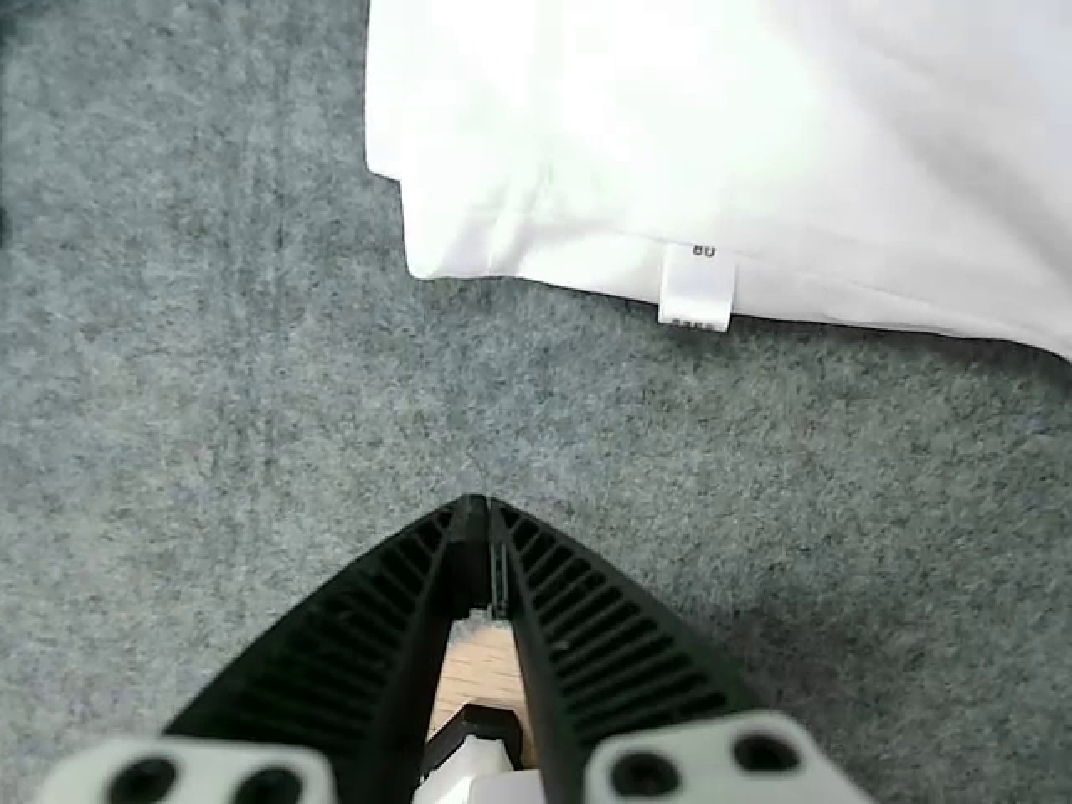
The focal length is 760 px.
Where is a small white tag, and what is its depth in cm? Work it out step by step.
Pixel: (695, 290)
Edge pixels: (693, 325), (702, 246)
Size in pixels = √((702 - 693)² + (325 - 246)²) = 80 px
Real size ≈ 1.7 cm
Depth = focal length × real size / size in pixels = 760 × 1.7 / 80 = 16.1 cm
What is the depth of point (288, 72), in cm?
15.9
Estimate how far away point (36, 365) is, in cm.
17.9
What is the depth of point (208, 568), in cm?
19.4
